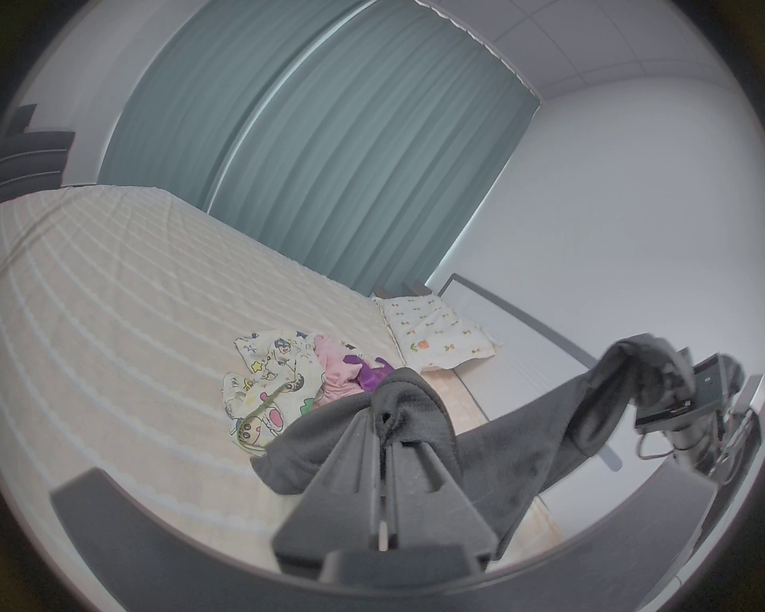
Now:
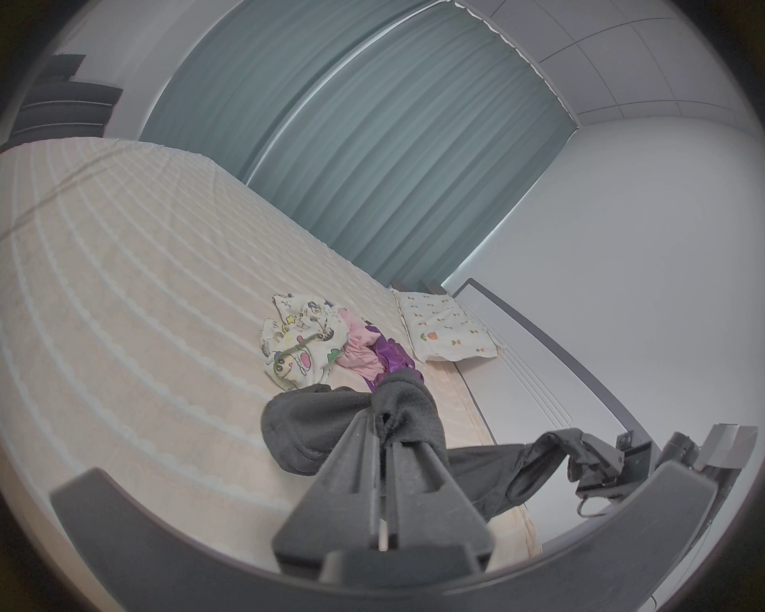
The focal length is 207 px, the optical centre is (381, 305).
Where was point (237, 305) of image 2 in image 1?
[194, 361]
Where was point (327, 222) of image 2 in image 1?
[297, 235]
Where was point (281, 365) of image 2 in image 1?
[248, 431]
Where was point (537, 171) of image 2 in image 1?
[507, 152]
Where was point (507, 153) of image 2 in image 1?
[474, 139]
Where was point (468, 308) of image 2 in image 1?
[457, 306]
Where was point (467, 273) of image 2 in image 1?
[450, 268]
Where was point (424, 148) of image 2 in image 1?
[388, 145]
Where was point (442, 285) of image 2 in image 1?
[426, 284]
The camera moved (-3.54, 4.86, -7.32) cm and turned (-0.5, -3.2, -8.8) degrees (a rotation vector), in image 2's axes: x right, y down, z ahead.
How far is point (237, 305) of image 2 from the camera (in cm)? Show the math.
Match in image 1: (194, 361)
Lens distortion: too large to triangulate
Estimated depth ≈ 38.9 cm
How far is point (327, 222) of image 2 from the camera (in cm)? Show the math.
Match in image 1: (297, 235)
Lens distortion: small
With the camera's turn undone = (297, 235) rotated by (0.5, 3.2, 8.8) degrees = (321, 223)
Shift in x = 321 − 327 = -6 px, too small to triangulate
Estimated depth ≈ 149.7 cm
